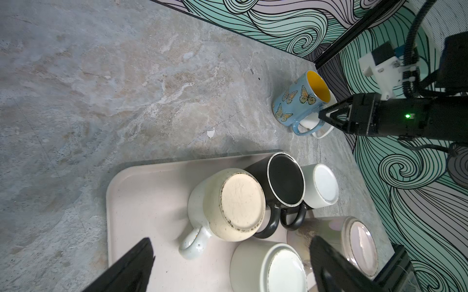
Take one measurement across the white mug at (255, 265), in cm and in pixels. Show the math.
True span: about 10.7 cm
Opposite edges: (230, 265), (302, 265)
Span in pixels = 302 - 230 = 72 px
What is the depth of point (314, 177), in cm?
27.5
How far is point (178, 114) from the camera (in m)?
0.309
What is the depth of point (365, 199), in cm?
54.4
